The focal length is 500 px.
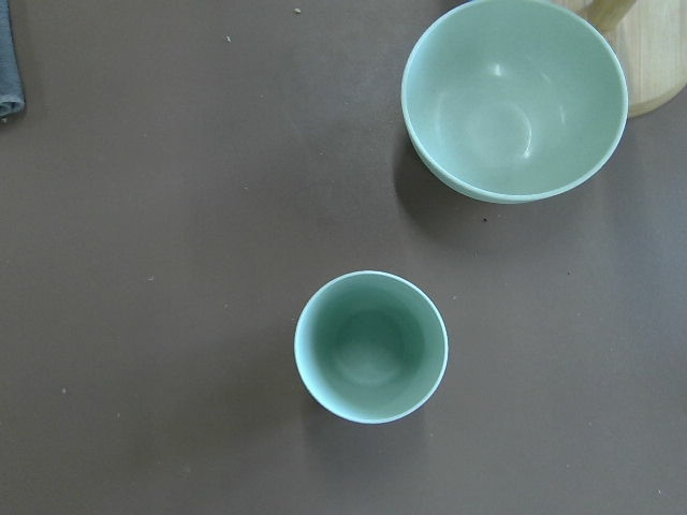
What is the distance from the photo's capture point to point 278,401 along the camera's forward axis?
0.328 meters

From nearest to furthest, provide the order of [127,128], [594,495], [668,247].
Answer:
[594,495] → [668,247] → [127,128]

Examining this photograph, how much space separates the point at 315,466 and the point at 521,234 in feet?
0.678

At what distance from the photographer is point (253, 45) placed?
0.376 meters

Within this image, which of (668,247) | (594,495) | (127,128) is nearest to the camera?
(594,495)

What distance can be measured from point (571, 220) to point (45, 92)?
0.398 m

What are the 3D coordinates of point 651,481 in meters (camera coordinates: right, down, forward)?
(0.192, 0.141, 0.309)

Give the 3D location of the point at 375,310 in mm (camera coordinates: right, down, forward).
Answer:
(20, 36, 331)

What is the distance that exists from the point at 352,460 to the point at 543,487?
121mm

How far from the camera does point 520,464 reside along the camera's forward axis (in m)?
0.314

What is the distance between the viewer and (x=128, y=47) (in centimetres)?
38.0

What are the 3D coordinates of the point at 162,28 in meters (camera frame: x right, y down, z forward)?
(-0.140, -0.175, 0.382)

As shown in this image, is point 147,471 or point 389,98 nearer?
point 147,471

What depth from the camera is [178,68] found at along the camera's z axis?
1.231ft

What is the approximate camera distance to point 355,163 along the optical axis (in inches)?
13.99

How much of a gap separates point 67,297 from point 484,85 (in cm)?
32.8

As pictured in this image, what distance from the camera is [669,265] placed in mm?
333

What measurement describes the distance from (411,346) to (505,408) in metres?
0.074

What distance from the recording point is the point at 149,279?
1.138 ft

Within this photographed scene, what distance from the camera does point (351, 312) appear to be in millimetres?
329

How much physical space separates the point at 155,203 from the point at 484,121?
0.241 metres

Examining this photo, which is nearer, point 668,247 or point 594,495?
point 594,495

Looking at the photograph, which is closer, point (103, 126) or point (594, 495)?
point (594, 495)
